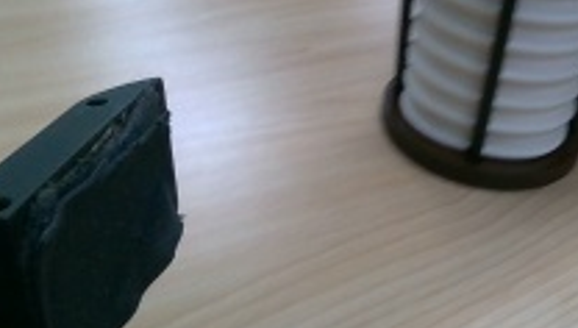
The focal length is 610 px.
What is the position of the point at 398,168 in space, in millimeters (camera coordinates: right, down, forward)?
(52, 2, 284)

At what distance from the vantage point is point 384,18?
417 millimetres

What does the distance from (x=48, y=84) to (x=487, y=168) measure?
229 mm

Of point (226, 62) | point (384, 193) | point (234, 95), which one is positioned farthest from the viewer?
point (226, 62)

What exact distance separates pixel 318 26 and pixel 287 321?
23.5cm

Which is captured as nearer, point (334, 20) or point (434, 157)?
point (434, 157)

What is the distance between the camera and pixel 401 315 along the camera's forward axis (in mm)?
218

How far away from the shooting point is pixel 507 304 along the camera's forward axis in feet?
0.729

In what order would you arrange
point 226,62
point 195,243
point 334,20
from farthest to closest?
point 334,20 > point 226,62 > point 195,243

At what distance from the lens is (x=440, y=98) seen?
0.882 feet

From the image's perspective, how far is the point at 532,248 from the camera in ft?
0.803

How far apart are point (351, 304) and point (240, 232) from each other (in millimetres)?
55

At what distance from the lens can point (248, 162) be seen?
0.286m

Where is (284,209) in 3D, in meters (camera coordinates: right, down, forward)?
(-0.001, 0.019, 0.262)

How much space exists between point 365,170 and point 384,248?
0.161 feet

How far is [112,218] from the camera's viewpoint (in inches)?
3.18

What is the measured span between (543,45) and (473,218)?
0.080 meters

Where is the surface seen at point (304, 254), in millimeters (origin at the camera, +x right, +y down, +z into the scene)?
(7, 35, 241)

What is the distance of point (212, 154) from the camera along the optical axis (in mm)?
291

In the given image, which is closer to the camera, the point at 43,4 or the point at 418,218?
the point at 418,218

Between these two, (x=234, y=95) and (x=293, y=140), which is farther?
(x=234, y=95)

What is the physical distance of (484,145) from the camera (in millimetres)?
267
